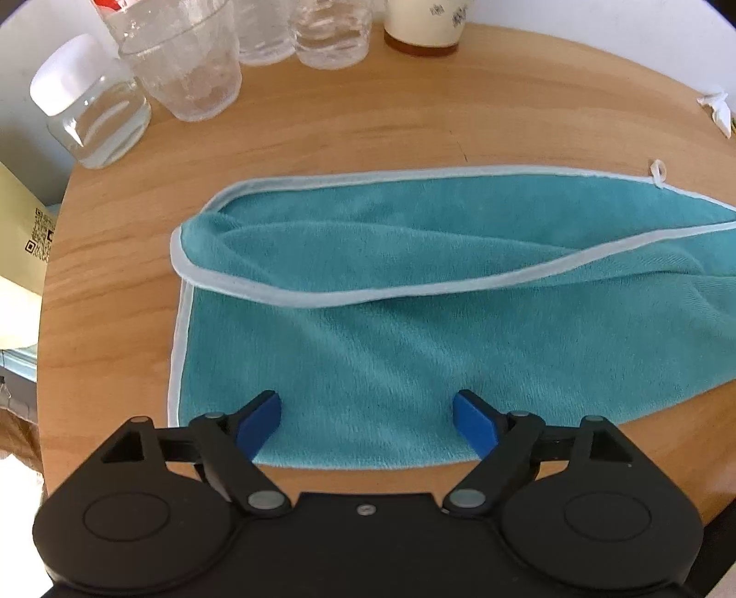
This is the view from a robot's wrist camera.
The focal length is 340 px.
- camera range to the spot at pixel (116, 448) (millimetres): 71
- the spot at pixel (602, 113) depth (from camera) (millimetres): 207
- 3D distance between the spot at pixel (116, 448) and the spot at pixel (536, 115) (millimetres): 296
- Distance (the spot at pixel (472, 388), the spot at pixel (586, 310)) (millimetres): 79
